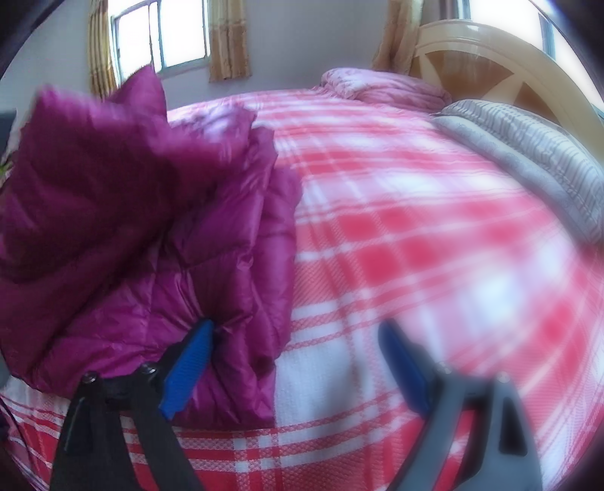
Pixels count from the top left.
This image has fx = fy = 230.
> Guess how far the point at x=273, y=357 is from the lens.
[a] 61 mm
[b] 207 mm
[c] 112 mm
c
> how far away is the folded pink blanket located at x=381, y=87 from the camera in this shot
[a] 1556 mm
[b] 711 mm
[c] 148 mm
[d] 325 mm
b
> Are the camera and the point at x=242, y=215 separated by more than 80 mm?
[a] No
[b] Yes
b
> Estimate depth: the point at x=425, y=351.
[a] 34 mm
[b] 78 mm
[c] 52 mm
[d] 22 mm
b
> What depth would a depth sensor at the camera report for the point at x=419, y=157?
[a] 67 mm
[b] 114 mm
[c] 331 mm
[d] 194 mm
c
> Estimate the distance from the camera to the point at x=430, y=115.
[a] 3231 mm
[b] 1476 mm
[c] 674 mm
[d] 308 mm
c
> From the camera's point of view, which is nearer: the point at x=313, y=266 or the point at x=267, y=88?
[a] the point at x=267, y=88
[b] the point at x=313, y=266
b
